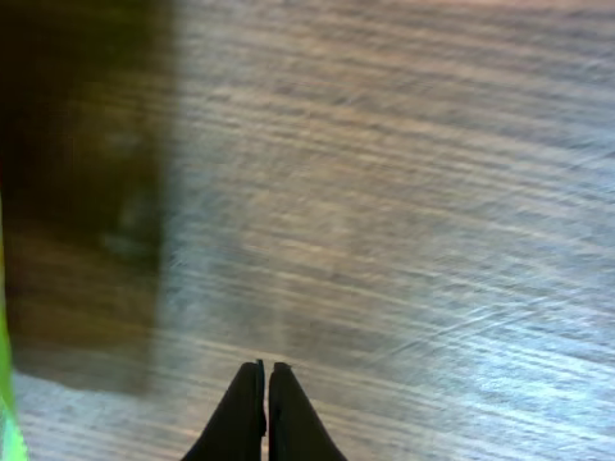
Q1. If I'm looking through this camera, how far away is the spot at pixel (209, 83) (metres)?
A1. Roughly 0.08m.

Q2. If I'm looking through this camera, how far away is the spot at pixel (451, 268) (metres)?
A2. Roughly 0.10m.

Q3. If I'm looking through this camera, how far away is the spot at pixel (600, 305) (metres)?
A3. Roughly 0.10m.

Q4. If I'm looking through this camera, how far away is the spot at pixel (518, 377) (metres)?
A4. Roughly 0.11m.

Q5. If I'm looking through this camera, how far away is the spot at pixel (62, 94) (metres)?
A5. Roughly 0.08m.

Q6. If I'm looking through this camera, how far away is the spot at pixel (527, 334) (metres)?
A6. Roughly 0.10m.

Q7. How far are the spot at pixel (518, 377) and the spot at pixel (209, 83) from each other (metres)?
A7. Roughly 0.10m.

